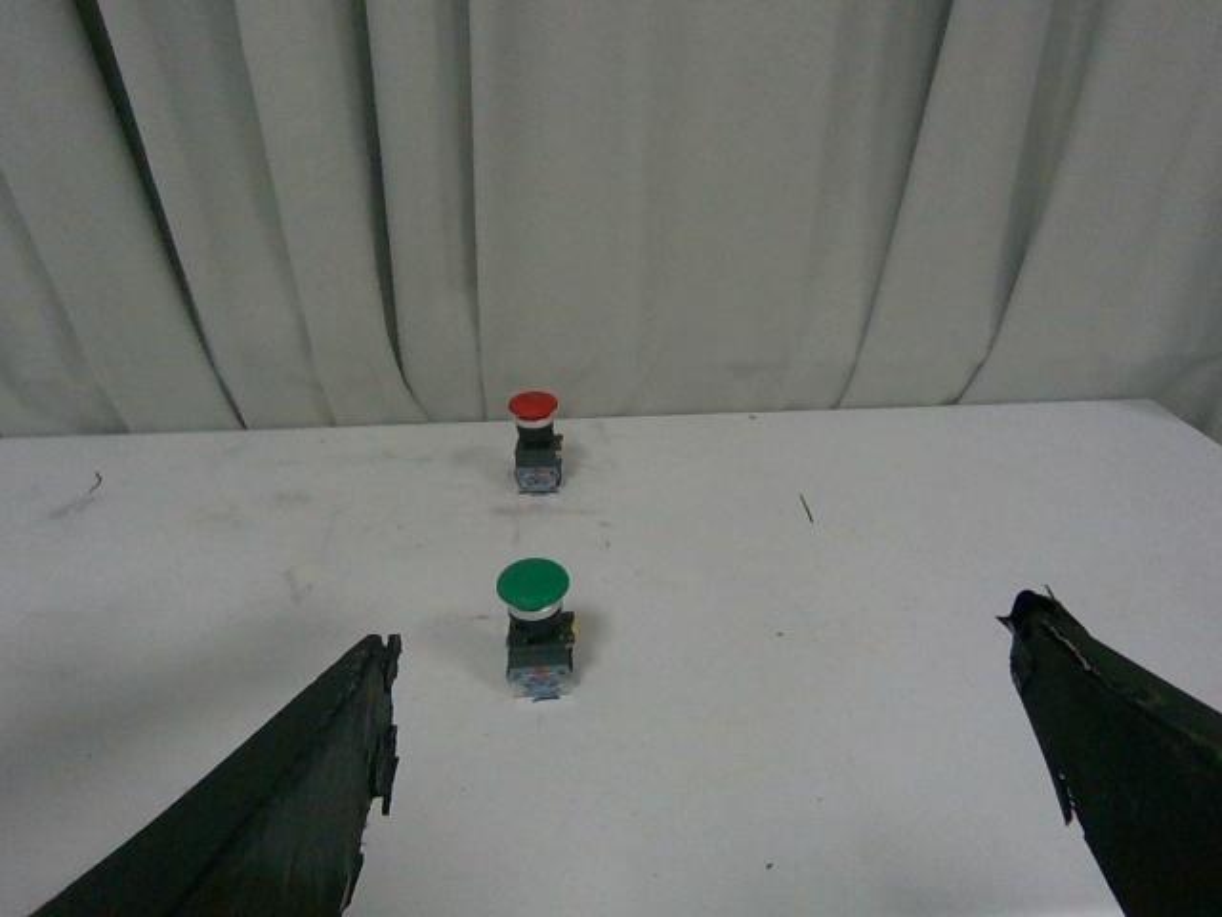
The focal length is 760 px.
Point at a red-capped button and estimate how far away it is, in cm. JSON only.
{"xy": [527, 405], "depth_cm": 57.8}
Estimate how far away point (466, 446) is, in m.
0.677
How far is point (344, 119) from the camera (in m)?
0.545
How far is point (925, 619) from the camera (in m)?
0.481
